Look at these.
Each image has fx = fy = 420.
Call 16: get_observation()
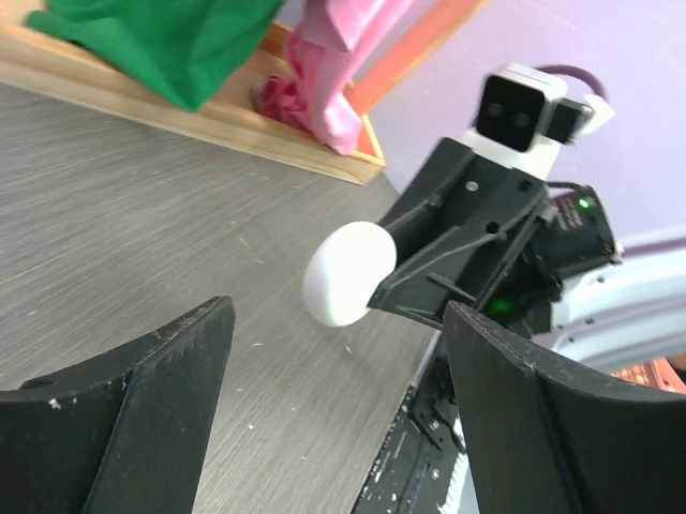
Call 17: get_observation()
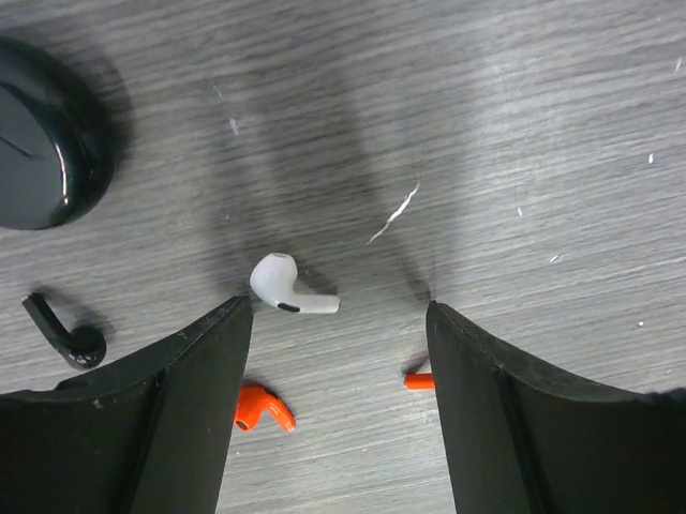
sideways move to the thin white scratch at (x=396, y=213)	Right by 1.9cm
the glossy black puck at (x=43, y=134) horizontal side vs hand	Left
